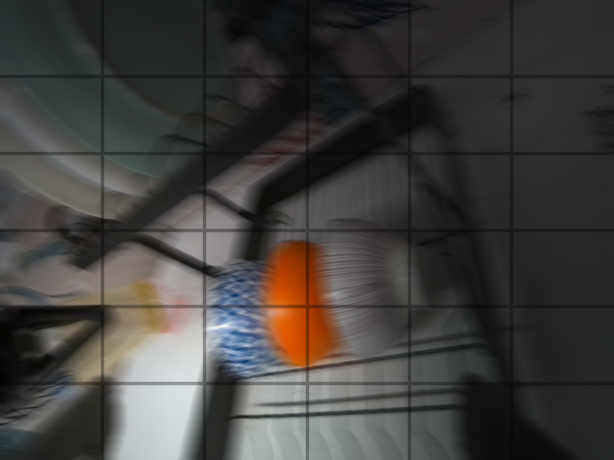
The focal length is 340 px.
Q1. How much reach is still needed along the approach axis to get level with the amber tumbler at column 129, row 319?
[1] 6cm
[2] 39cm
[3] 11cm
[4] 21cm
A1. 4

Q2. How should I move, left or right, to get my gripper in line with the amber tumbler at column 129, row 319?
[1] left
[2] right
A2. 1

